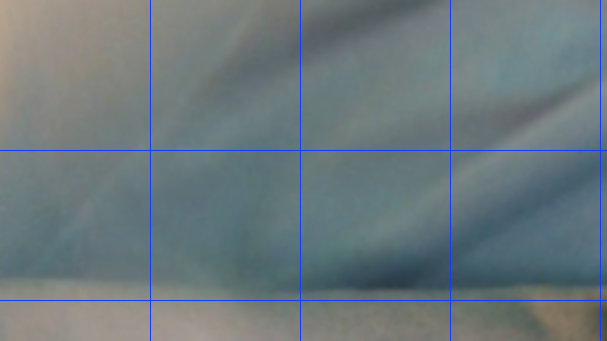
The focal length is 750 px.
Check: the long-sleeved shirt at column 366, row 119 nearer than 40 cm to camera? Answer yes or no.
Yes

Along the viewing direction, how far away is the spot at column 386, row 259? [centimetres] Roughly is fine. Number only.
22

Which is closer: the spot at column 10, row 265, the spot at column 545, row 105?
spot at column 545, row 105

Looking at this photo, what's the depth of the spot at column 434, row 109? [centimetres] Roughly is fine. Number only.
22

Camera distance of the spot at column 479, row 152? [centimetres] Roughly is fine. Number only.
21

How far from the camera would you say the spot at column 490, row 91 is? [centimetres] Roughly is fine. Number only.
21

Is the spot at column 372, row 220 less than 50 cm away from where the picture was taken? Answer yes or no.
Yes

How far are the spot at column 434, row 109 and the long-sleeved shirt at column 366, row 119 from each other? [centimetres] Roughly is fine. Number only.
2

